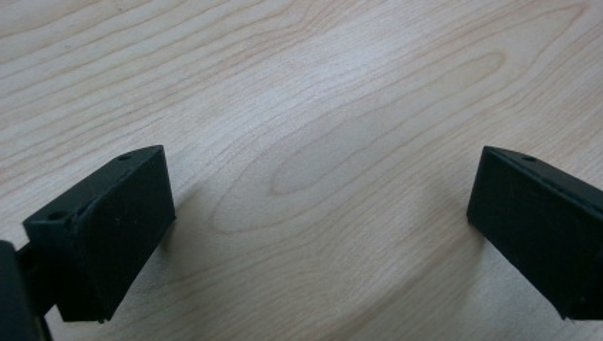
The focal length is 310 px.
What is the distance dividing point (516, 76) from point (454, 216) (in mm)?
64

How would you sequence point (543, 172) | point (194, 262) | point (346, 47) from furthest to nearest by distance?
point (346, 47) → point (194, 262) → point (543, 172)

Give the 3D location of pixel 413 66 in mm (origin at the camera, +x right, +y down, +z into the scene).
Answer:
(43, -40, 117)

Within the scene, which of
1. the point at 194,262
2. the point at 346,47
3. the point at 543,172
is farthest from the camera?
the point at 346,47

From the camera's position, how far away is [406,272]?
8.9 centimetres

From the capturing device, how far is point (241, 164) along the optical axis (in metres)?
0.101

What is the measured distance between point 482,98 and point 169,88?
0.114 m

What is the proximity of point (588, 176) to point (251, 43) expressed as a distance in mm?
126

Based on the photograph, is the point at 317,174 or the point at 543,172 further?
the point at 317,174

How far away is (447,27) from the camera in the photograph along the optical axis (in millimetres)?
125

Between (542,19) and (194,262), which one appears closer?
(194,262)

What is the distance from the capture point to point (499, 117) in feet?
0.357

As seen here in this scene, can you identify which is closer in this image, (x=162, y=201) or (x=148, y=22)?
(x=162, y=201)

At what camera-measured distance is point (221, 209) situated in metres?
0.096

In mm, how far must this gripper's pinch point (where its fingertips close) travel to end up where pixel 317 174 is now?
14

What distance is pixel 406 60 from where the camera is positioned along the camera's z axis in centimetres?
11.8

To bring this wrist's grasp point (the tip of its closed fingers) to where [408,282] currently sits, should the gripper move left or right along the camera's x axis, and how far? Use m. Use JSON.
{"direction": "right", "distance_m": 0.021}

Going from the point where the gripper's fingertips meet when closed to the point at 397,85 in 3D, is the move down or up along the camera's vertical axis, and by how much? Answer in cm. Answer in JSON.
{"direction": "up", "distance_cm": 3.8}

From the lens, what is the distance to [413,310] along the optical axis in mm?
85

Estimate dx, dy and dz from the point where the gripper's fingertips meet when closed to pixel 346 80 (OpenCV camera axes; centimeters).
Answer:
(0.6, -4.0, 0.2)

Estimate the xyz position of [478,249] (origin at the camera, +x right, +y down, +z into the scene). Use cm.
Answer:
(5.3, 2.4, 9.2)

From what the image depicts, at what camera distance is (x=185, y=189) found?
0.098 metres

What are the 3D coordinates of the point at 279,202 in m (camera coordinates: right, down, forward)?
(-0.006, 0.010, 0.097)

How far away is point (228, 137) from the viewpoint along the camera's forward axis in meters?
0.105

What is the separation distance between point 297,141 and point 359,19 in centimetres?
6.1

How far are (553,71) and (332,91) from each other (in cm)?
8.6

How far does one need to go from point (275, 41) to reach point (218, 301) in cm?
9.5
